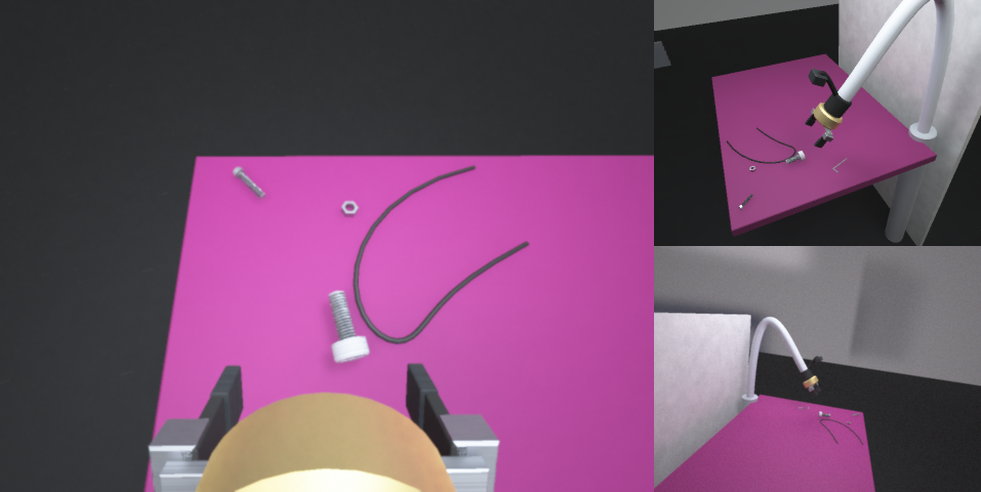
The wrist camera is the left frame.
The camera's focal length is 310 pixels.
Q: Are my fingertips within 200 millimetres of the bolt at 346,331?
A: Yep.
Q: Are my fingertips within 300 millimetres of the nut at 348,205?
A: Yep.
